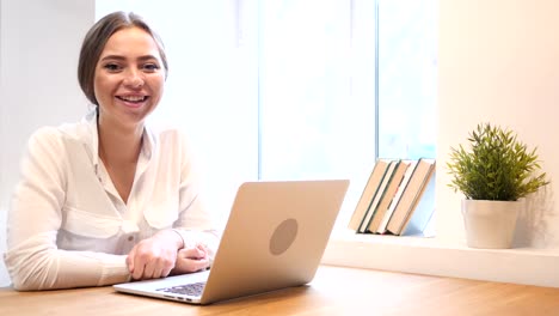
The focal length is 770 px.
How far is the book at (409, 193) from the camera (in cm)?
223.2
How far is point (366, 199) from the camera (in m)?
2.318
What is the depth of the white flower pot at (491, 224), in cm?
192.4
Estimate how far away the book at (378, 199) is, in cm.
228.3
